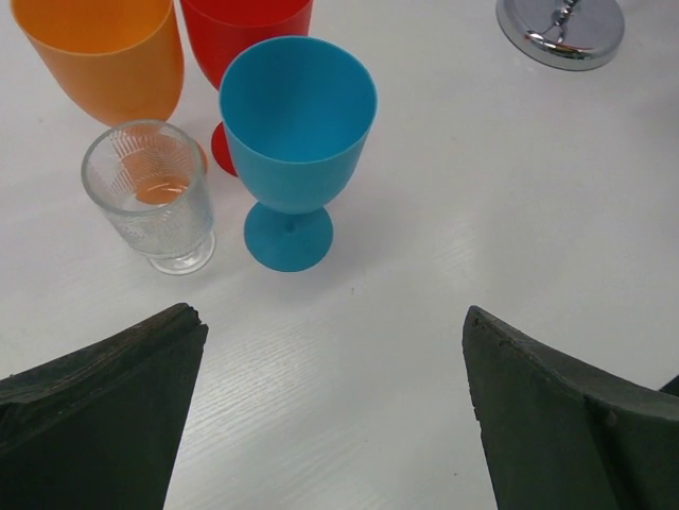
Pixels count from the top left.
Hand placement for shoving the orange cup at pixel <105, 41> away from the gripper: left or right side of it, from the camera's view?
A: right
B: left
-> A
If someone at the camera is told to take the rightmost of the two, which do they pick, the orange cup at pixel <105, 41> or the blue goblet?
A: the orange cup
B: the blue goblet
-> B
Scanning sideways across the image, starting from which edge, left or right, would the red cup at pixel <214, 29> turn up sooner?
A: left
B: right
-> A
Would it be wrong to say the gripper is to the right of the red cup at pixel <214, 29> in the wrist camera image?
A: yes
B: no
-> B
